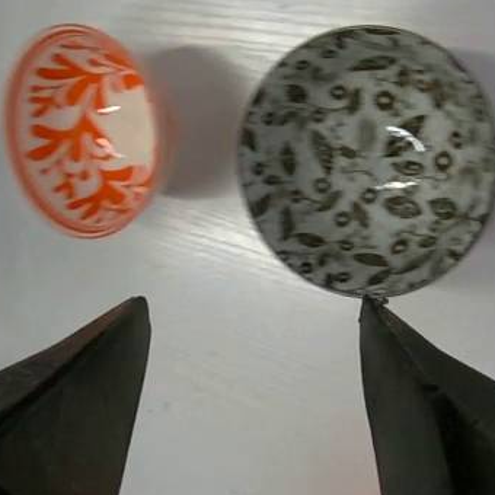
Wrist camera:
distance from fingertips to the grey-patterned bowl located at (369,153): 7 in
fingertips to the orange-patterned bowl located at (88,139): 10 in
